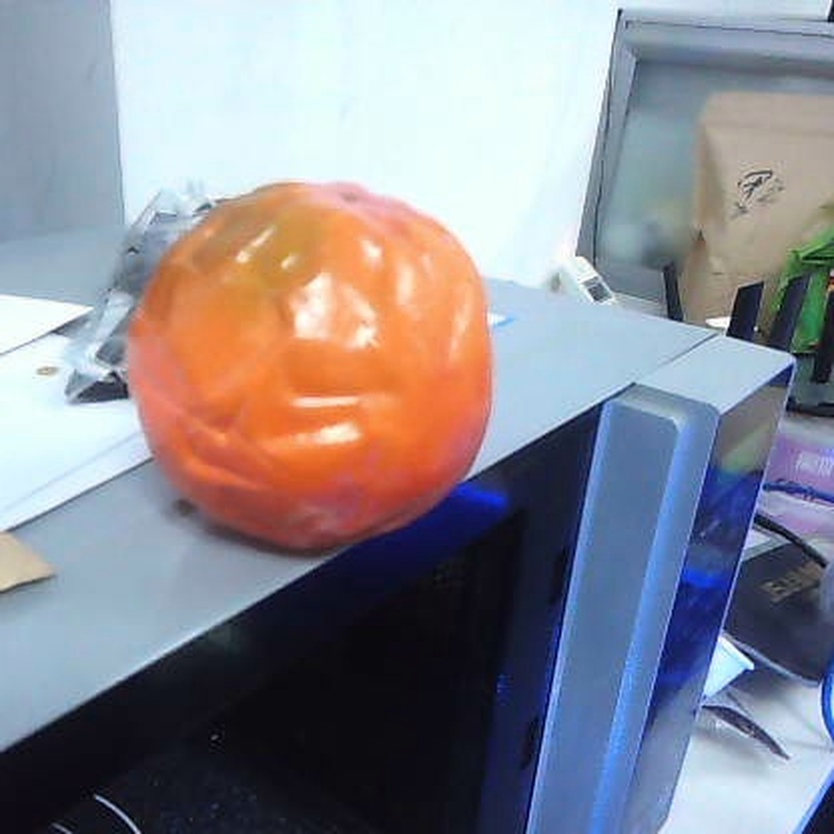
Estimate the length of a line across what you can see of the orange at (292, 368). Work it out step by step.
Physical span ≈ 7.5 cm
Edges: (212, 520), (385, 196)
Span in the image = √((385 - 212)² + (520 - 196)²) = 367 px
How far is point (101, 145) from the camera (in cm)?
56.5
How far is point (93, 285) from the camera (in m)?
0.37
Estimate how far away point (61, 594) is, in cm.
18.4
